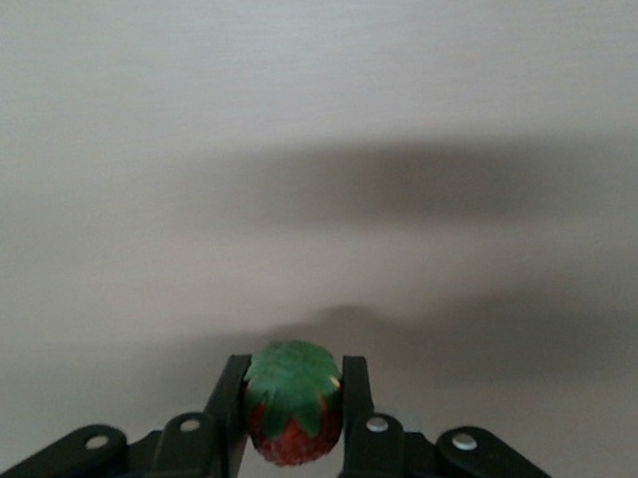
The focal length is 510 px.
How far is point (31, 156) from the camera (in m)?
0.177
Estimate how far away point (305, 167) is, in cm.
16.9
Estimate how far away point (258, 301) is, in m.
0.180
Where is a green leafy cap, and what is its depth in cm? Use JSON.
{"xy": [292, 377], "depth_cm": 13.3}
